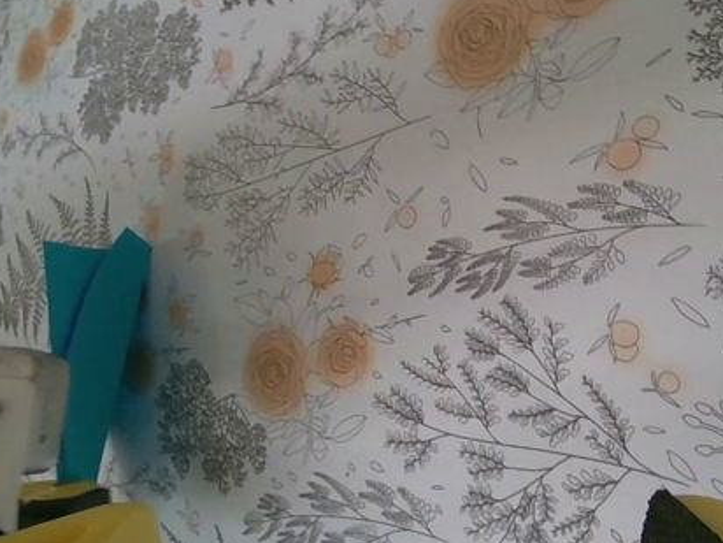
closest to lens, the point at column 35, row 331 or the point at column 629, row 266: The point at column 629, row 266
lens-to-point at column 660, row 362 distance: 214 mm
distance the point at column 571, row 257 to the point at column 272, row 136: 164 mm
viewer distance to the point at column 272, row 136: 334 mm
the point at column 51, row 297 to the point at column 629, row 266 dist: 259 mm
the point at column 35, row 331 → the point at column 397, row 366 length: 291 mm
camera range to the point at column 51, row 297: 331 mm
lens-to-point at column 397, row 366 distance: 277 mm
